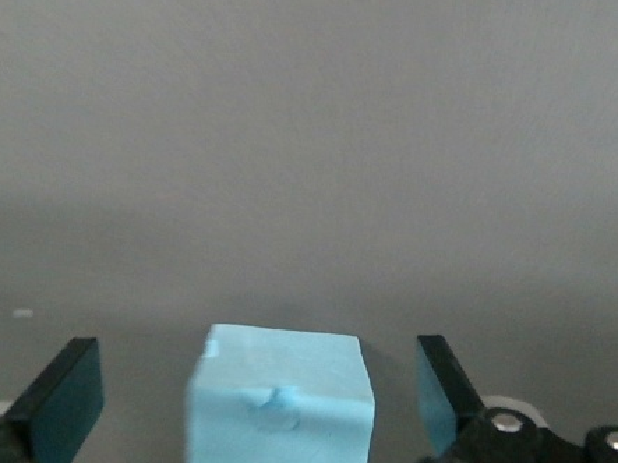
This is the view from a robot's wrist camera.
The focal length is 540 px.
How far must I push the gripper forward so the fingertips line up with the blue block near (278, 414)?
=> 1.9 cm.
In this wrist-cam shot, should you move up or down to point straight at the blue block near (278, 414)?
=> Down.
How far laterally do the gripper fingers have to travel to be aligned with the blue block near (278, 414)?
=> 0.5 cm right.
